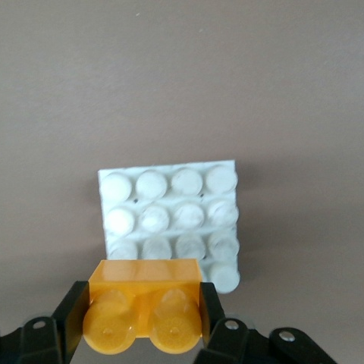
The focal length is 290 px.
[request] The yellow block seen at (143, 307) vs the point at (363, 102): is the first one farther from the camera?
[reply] No
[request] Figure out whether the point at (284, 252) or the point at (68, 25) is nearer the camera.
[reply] The point at (68, 25)
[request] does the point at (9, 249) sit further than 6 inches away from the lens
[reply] Yes
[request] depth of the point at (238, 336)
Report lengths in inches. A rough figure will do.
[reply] 4 inches
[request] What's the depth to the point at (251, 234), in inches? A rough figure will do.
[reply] 12 inches
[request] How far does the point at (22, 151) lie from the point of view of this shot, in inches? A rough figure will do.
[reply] 10 inches
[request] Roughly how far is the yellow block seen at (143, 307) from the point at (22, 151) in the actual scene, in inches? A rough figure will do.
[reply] 8 inches
